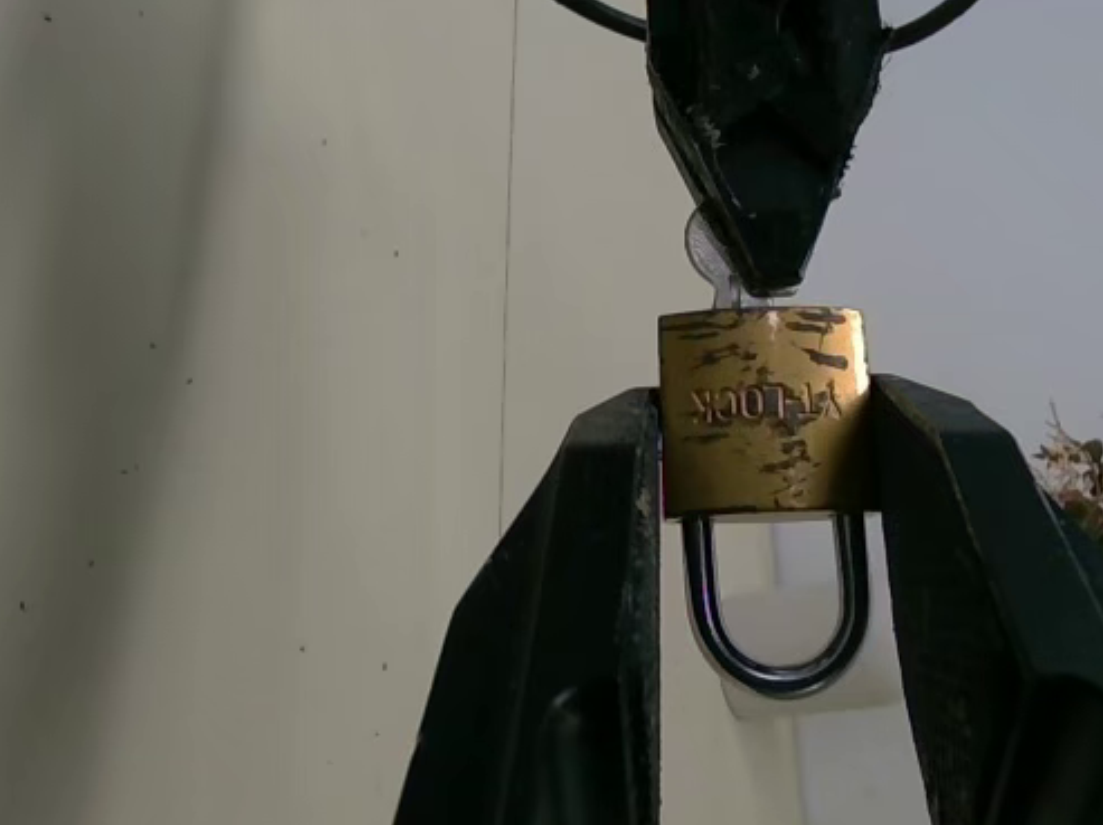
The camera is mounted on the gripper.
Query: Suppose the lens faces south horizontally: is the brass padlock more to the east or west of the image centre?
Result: West
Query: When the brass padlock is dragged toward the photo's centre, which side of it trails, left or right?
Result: Right
